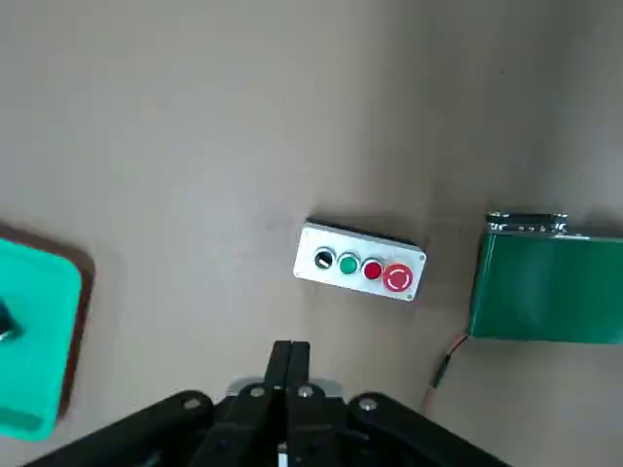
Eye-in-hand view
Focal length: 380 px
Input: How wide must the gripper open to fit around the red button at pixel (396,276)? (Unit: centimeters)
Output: 3.8 cm.
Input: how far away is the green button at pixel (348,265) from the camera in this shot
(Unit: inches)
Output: 19.6 in.
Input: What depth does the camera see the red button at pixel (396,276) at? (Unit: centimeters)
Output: 48.8 cm.
